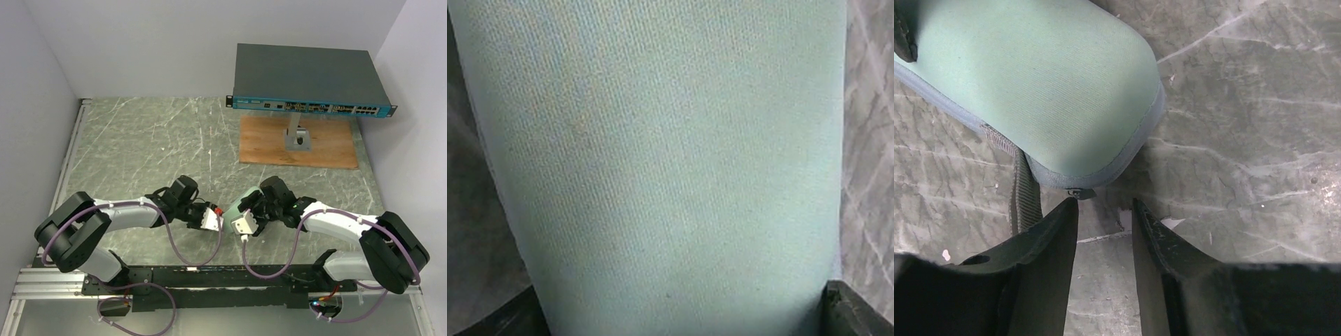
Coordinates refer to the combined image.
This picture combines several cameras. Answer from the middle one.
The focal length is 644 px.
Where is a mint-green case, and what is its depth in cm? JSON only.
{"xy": [641, 86], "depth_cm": 9.7}
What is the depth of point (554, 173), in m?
0.101
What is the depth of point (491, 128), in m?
0.102
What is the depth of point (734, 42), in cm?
9.9
